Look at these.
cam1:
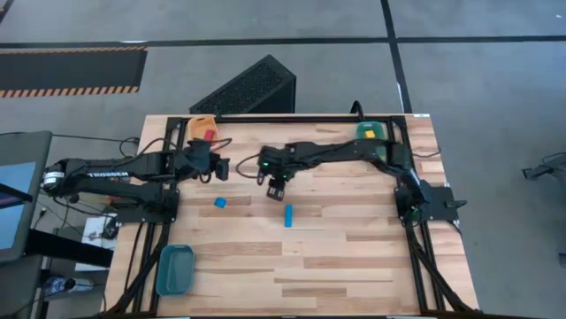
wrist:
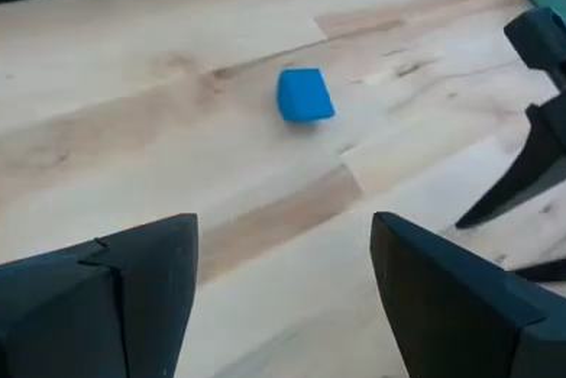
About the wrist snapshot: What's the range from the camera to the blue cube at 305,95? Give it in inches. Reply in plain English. It's about 13 inches away.
